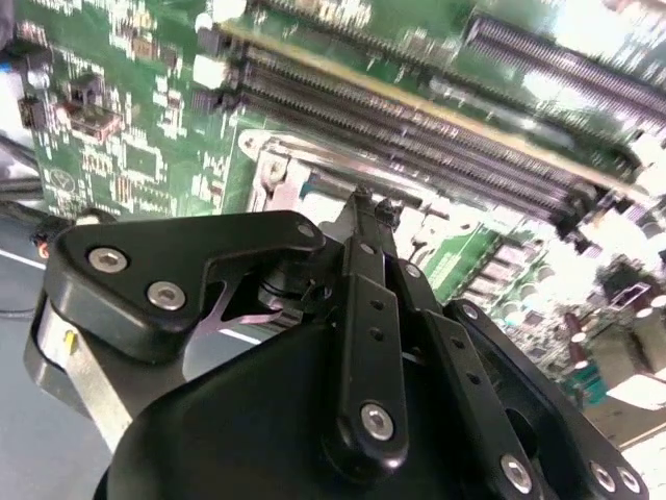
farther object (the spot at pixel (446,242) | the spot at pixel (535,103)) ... the spot at pixel (446,242)
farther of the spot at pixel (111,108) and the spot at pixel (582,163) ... the spot at pixel (111,108)
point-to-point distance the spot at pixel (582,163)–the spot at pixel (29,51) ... 192 mm
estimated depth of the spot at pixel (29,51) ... 150 mm
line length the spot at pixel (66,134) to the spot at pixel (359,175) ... 130 mm
